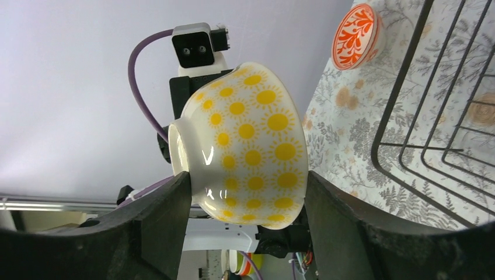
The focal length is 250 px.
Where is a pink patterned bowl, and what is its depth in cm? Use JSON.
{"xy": [359, 40], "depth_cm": 49.1}
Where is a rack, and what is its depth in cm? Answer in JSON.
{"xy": [456, 145], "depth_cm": 31.8}
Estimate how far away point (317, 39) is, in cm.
64.3
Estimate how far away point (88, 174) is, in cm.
77.2
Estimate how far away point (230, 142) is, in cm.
13.1
